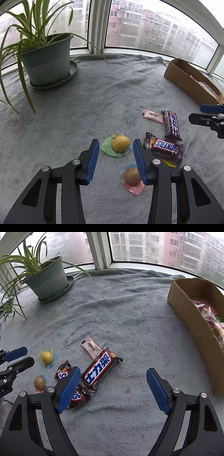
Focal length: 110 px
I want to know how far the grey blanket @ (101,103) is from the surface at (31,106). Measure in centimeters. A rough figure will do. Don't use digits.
fourteen centimetres
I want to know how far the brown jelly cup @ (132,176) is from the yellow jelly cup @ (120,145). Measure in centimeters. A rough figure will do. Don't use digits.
five centimetres
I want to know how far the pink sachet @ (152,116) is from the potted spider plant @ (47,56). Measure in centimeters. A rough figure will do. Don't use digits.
twenty-five centimetres
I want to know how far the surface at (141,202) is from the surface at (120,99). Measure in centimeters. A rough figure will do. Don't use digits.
twenty centimetres
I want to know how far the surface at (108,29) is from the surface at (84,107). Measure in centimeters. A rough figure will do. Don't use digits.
thirty-three centimetres
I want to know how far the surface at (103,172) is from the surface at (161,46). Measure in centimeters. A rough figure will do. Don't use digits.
fifty-five centimetres
